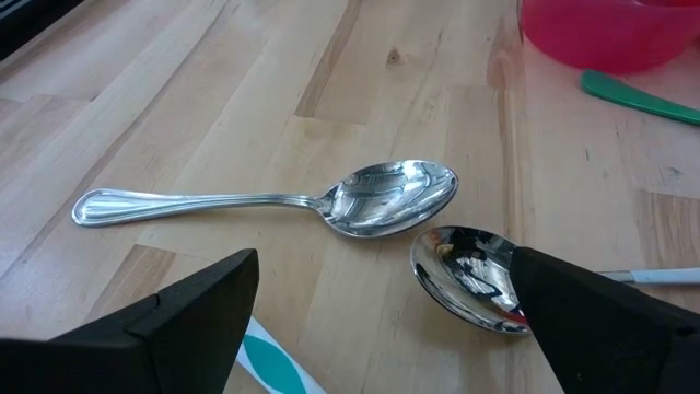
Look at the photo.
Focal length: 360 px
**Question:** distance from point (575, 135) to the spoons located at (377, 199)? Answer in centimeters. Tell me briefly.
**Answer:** About 12.2 centimetres, straight-line.

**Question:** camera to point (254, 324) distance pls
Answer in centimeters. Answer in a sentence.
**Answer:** The camera is 13.3 centimetres from point (254, 324).

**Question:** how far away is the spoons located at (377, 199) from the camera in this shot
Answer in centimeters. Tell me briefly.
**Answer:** Around 15.4 centimetres.

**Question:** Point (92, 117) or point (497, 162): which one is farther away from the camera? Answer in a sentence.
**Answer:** My answer is point (92, 117).

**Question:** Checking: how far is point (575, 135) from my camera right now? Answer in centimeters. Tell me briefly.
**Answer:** Around 19.2 centimetres.

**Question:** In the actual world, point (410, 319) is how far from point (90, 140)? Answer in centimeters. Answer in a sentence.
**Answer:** They're about 20.5 centimetres apart.

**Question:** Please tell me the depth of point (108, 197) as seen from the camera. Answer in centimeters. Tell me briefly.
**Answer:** Around 17.7 centimetres.

